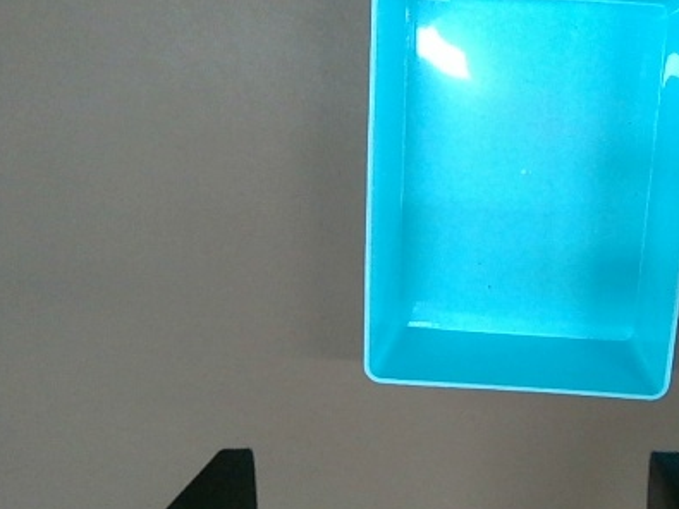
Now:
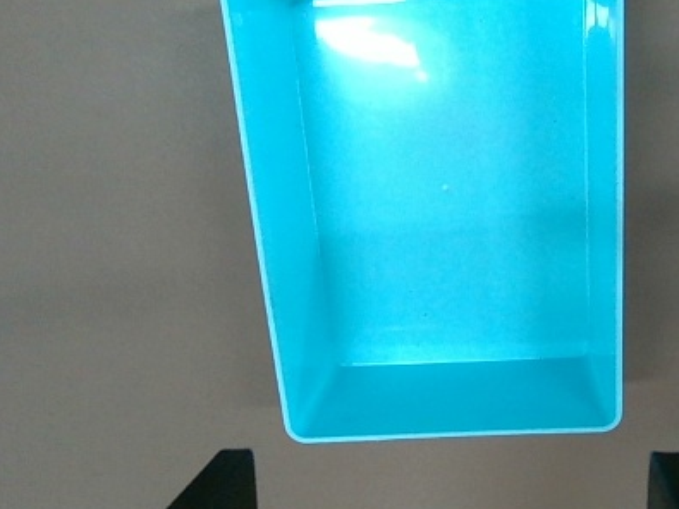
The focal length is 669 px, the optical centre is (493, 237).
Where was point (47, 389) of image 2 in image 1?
[129, 318]
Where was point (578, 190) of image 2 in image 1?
[642, 187]
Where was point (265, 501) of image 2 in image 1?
[314, 448]
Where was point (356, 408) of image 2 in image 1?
[424, 360]
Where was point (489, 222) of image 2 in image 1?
[558, 208]
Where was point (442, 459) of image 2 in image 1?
[485, 425]
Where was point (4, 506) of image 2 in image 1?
[69, 426]
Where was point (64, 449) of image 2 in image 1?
[134, 378]
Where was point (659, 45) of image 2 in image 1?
out of view
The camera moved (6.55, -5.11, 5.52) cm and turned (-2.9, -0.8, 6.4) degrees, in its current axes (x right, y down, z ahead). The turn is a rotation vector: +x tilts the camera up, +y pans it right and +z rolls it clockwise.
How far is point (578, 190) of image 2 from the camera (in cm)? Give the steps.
In image 1: (642, 187)
Lens distortion: small
With the camera's turn undone = (642, 187) rotated by (2.9, 0.8, -6.4) degrees = (644, 136)
Disparity in x = 644 - 578 = 66 px
Pixels from centre = 644 - 493 = 151 px
Depth = (focal length × move right - pixels from centre × move ahead) / disparity = (669 × 6.55 - 151 × 5.52) / 66 = (4381.95 - 833.52) / 66 = 3548.43 / 66 = 53.8 cm
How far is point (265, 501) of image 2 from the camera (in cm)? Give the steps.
In image 1: (314, 448)
Lens distortion: small
With the camera's turn undone = (314, 448) rotated by (2.9, 0.8, -6.4) degrees = (349, 428)
Disparity in x = 349 - 265 = 84 px
Pixels from centre = 349 - 493 = -144 px
Depth = (focal length × move right - pixels from centre × move ahead) / disparity = (669 × 6.55 - (-144) × 5.52) / 84 = (4381.95 - (-794.88)) / 84 = 5176.83 / 84 = 61.6 cm
